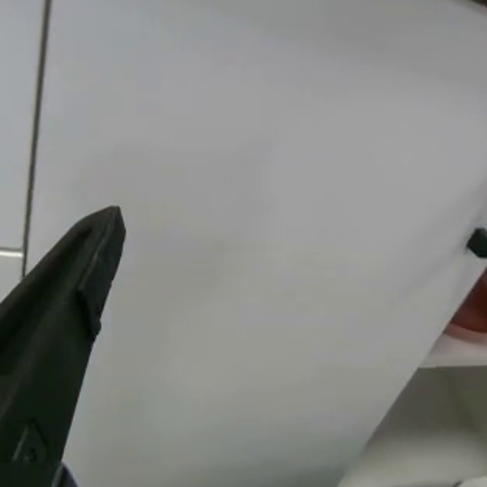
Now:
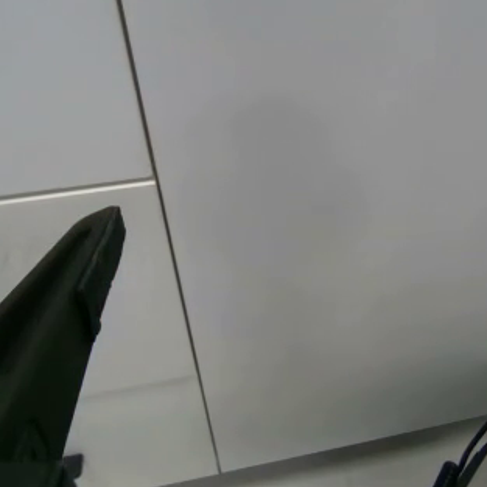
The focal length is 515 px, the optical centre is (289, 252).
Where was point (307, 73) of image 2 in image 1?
[200, 190]
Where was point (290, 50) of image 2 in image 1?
[190, 167]
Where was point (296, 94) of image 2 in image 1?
[186, 204]
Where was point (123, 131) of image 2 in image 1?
[3, 198]
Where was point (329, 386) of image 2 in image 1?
[147, 483]
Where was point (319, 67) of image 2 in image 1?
[213, 187]
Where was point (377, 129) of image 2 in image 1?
[250, 250]
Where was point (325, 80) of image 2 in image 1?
[216, 199]
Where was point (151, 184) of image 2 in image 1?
[18, 256]
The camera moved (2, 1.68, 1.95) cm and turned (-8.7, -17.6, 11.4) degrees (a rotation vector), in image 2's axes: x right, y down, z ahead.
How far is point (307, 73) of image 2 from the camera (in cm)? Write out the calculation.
In image 1: (200, 190)
Lens distortion: small
With the camera's turn undone = (200, 190) rotated by (8.7, 17.6, -11.4) degrees = (340, 113)
Parallax in y = 113 - 73 = 40 px
Pixels from centre = 113 - 252 = -139 px
Depth = (focal length * move down - pixels from centre * move ahead) / parallax = (515 * 1.68 - (-139) * 1.95) / 40 = (865.2 - (-271.05)) / 40 = 1136.25 / 40 = 28.4 cm
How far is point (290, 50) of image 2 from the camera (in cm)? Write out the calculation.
In image 1: (190, 167)
Lens distortion: small
With the camera's turn undone = (190, 167) rotated by (8.7, 17.6, -11.4) degrees = (325, 92)
Parallax in y = 92 - 50 = 42 px
Pixels from centre = 92 - 252 = -160 px
Depth = (focal length * move down - pixels from centre * move ahead) / parallax = (515 * 1.68 - (-160) * 1.95) / 42 = (865.2 - (-312)) / 42 = 1177.2 / 42 = 28.0 cm
